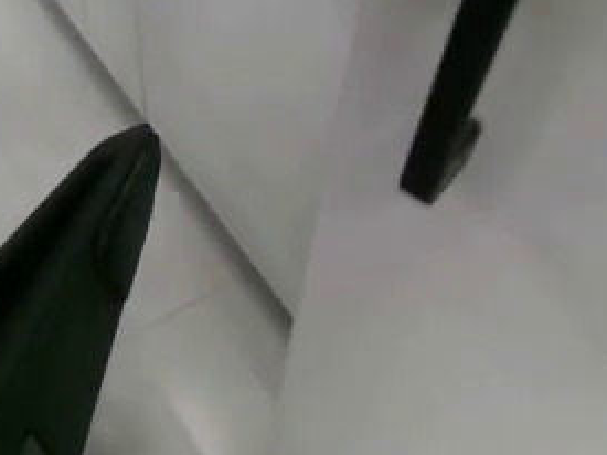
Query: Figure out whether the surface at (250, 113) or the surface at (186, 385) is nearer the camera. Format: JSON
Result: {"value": "surface at (250, 113)"}
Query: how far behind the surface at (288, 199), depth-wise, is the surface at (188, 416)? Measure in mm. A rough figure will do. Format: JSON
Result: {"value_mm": 142}
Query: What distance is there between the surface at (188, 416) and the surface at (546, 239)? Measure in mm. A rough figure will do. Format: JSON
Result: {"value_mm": 504}
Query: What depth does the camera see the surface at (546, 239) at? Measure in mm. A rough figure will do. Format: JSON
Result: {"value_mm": 339}
